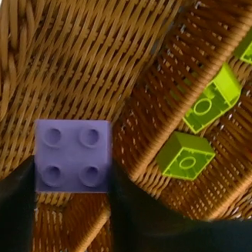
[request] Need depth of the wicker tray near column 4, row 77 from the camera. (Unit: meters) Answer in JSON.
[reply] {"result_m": 0.142}
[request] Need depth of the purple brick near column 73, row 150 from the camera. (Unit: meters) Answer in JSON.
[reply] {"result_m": 0.135}
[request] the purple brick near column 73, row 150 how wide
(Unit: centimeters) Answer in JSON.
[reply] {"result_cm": 3.4}
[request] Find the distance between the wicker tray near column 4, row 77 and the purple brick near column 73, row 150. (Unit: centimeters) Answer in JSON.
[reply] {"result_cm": 4.8}
